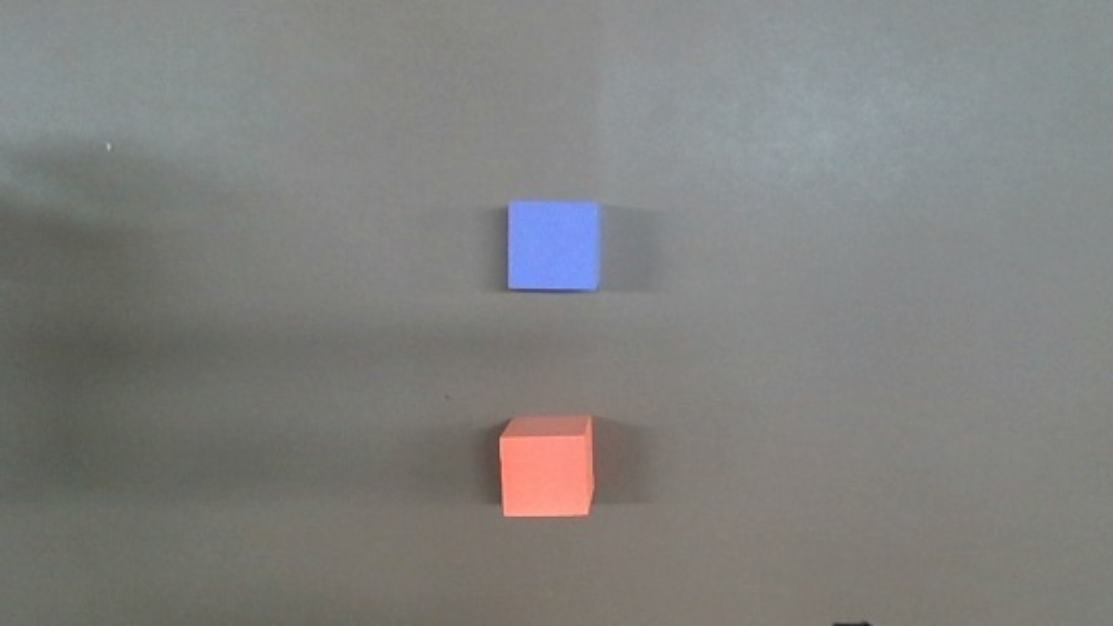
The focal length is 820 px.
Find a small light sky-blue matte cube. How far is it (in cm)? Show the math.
Position in the image: (553, 235)
Opposite edges: (509, 245), (599, 245)
Span in the image = 599 - 509 = 90 px
Physical span: about 6.2 cm
Distance from the camera = focal length * physical span / span in the image = 820 * 6.2 / 90 = 56.5 cm
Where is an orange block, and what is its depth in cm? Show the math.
Position in the image: (544, 450)
Opposite edges: (502, 465), (591, 465)
Span in the image = 591 - 502 = 89 px
Physical span: about 6.4 cm
Distance from the camera = focal length * physical span / span in the image = 820 * 6.4 / 89 = 59.0 cm
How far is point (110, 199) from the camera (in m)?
0.62
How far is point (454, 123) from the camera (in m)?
0.60
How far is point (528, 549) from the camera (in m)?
0.66
